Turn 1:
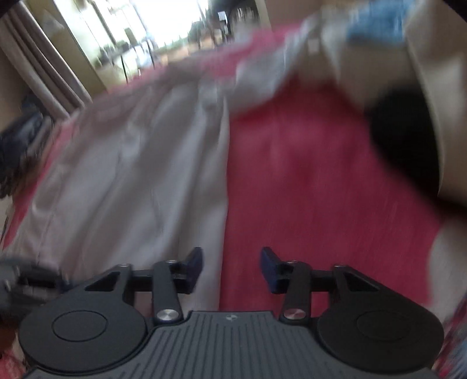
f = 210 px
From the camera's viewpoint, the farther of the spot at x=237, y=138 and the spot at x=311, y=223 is the spot at x=237, y=138.
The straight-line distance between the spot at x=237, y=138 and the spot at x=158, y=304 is 0.27 m.
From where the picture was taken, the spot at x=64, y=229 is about 0.29 m away.
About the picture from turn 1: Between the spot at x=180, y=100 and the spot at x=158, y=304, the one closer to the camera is the spot at x=158, y=304.
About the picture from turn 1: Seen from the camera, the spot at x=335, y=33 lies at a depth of 0.24 m.
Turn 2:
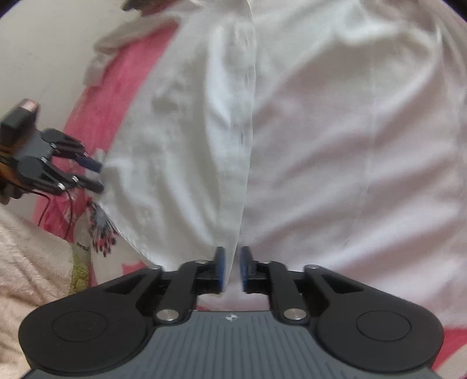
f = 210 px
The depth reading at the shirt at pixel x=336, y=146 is 0.17 m.
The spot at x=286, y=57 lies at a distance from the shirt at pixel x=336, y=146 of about 0.13 m.
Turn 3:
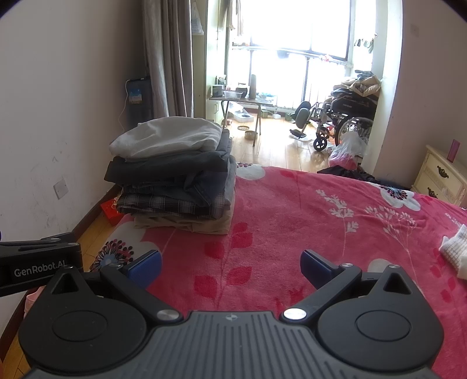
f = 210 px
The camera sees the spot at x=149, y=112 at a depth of 1.21 m.
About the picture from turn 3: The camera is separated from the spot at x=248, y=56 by 2.51 m.
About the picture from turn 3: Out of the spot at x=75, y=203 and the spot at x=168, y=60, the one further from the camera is the spot at x=168, y=60.
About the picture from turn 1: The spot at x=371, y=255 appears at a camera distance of 0.17 m.
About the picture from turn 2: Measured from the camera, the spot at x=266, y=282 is 0.09 m away.
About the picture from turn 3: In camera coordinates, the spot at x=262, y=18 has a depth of 2.14 m.
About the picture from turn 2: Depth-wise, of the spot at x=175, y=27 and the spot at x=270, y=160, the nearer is the spot at x=270, y=160.
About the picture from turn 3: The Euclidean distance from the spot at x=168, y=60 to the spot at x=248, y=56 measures 1.87 m.
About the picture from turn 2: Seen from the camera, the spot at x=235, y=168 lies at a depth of 0.21 m.
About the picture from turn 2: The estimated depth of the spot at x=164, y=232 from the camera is 0.23 m.
